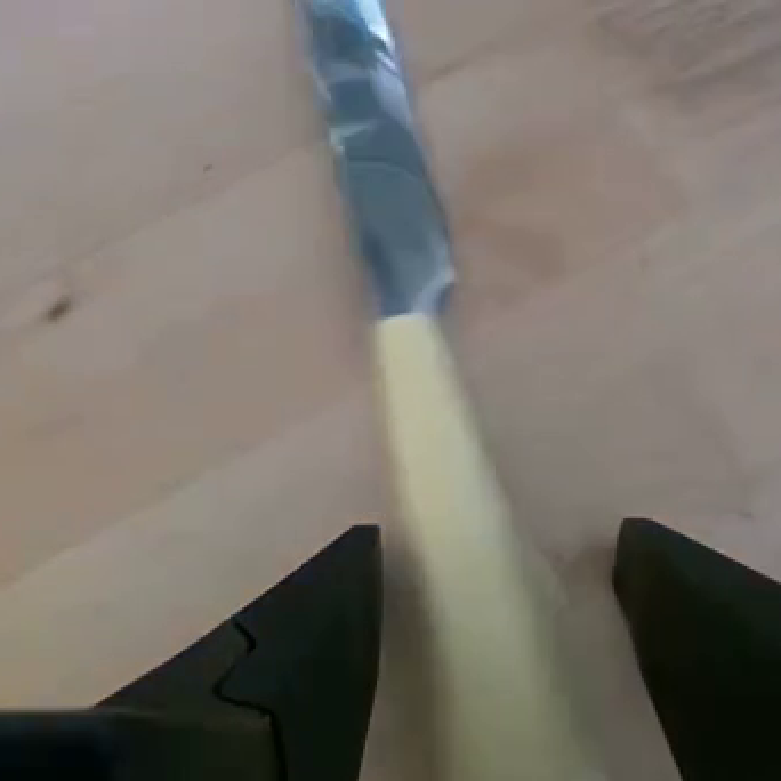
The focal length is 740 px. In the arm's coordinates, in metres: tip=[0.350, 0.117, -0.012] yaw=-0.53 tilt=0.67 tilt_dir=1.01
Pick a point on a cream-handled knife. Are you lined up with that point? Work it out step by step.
Cream-handled knife: pixel (521, 773)
Spot straight below the gripper: (496, 547)
Offset right in the picture: about 0.003 m
Offset up in the picture: about -0.031 m
Picture right, in the arm's axes = (cos(yaw), sin(yaw)) = (cos(-0.53), sin(-0.53)) = (0.863, -0.506)
Picture up, in the arm's axes = (-sin(yaw), cos(yaw)) = (0.506, 0.863)
Move = offset right * picture right + offset up * picture up = 0.003 * (0.863, -0.506) + (-0.031) * (0.506, 0.863) = (-0.013, -0.028) m
New position = tip + move = (0.350, 0.117) + (-0.013, -0.028) = (0.337, 0.089) m
Length of the move = sqrt((-0.013)^2 + (-0.028)^2) = 0.031 m
Lined up (within 0.02 m)? 0.031 >= 0.02, so no
